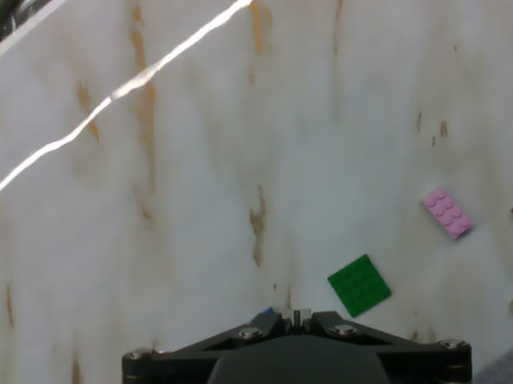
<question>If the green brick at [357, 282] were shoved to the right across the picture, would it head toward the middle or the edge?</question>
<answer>the edge</answer>
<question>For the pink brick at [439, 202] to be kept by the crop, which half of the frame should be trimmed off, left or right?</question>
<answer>left</answer>
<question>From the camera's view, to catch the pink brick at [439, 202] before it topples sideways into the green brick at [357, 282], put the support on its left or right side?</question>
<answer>left</answer>
